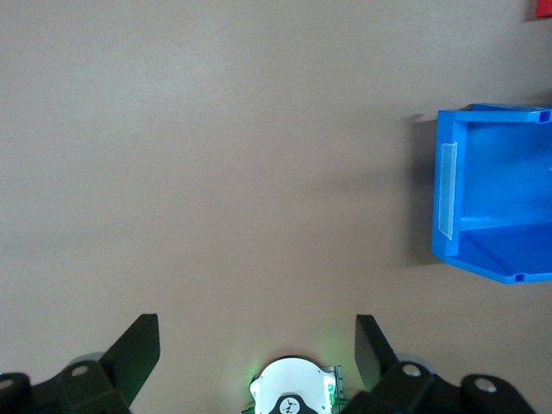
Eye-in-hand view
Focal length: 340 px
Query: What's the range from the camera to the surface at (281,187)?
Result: 0.576 m.
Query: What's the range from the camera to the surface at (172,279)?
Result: 0.640 m.
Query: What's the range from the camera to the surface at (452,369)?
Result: 0.692 m.
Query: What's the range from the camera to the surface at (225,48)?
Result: 0.510 m.
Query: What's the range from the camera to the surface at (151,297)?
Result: 0.653 m.
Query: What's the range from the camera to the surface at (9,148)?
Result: 0.566 m.
